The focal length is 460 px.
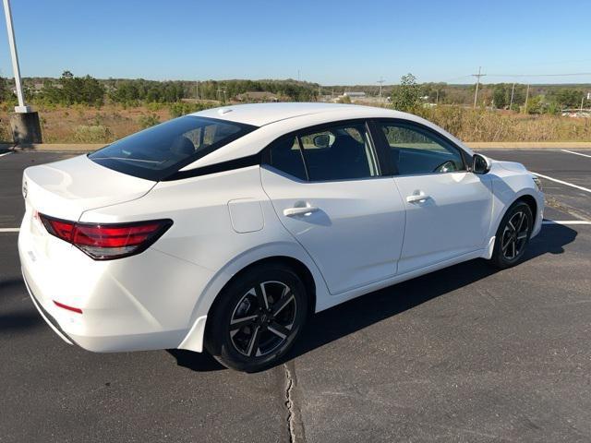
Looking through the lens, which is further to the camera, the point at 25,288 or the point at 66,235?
the point at 25,288

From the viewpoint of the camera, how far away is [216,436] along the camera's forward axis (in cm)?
236

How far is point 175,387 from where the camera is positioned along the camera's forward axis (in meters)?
2.75

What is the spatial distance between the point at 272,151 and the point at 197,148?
0.47m

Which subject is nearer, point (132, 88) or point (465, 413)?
point (465, 413)

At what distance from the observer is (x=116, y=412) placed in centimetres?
252

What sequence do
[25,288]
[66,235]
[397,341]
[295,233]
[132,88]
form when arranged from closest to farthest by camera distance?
[66,235], [295,233], [397,341], [25,288], [132,88]

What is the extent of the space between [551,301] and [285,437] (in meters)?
2.84

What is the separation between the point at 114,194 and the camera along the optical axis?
237 centimetres

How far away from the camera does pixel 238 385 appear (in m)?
2.77

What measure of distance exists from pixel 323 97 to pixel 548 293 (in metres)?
33.7

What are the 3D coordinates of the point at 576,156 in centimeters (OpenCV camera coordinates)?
(854, -198, 1383)

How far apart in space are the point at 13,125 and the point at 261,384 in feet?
46.5

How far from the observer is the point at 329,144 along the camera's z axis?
126 inches

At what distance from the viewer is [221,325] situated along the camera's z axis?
8.59ft

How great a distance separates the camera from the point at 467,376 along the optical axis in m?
2.89

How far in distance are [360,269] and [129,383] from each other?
1.67m

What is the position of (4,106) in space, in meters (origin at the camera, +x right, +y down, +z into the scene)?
(-25.78, -10.17, 40.28)

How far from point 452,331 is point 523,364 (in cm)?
53

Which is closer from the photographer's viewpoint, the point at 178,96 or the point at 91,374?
the point at 91,374

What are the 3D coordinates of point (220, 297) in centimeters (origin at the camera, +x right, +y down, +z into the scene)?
(-43, 43, 258)

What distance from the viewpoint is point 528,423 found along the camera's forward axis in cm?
248

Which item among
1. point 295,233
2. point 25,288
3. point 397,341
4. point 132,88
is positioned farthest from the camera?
point 132,88
